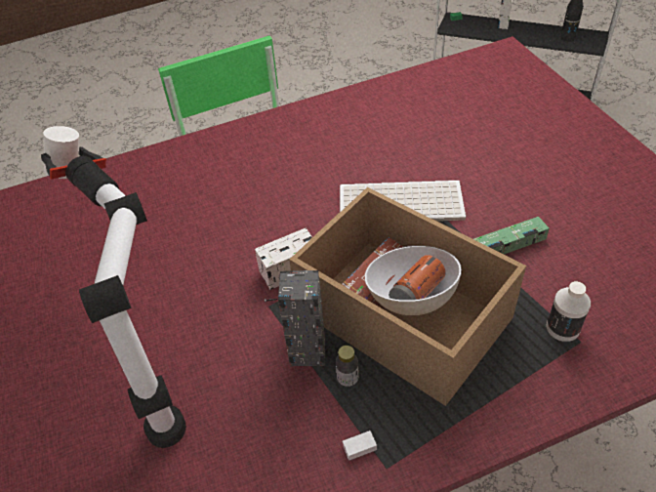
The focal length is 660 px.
**How far off is the bowl seen at (398,266) from whoever took this picture, in centimeters?**
141 cm.

**Please report the distance between the lens and the block seen at (359,445). Use centimeters.**
121 cm.

**Which of the mug seen at (61,145) and the spot at (542,67) is at the greater distance from the camera?**
The spot at (542,67).

**Tell me how far into the scene the spot at (524,438) sits, measured from the camera. Use centimeters.**
122 cm.

**Please give distance of the bowl seen at (398,266) from the block seen at (359,445). Use centimeters.**
39 cm.

**Let me know the depth of the spot at (173,439). Use centimeters.**
123 cm.

**Distance of the spot at (361,142) relative to the mug seen at (61,145), in centimeters?**
81 cm.

